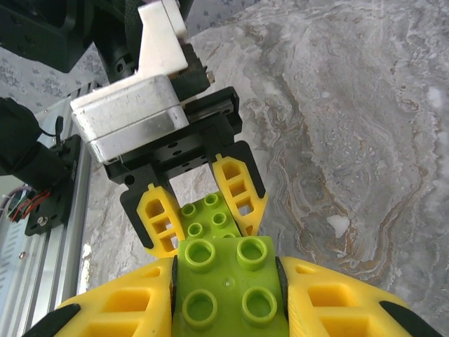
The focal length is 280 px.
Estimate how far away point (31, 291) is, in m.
0.34
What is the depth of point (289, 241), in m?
0.26
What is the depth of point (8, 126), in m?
0.36
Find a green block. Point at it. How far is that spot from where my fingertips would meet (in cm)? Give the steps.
Where the fingertips would meet: at (228, 272), depth ≈ 9.3 cm
Green block: at (228, 288), depth ≈ 7.9 cm
Forward = object depth − fingertip depth = 7.9 − 9.3 = -1.4 cm
Right of the fingertips ≈ 0.0 cm
Down from the fingertips ≈ -0.1 cm
Total distance = √(forward² + right² + down²) = √((-1.4)² + 0.0² + (-0.1)²) = 1.4 cm
